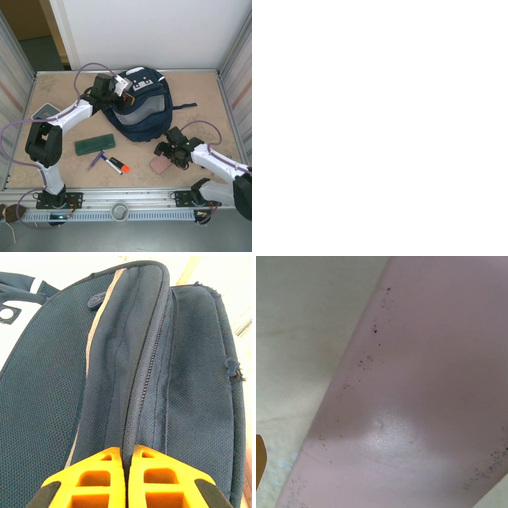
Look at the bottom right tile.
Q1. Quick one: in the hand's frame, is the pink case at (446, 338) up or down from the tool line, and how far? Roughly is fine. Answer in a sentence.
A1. To bring the jaws onto the pink case at (446, 338) vertically in the wrist view, the gripper should travel 2 in up.

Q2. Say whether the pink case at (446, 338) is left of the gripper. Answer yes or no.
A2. No.

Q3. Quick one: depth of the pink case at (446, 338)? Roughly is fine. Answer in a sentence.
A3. The camera is separated from the pink case at (446, 338) by 3 in.

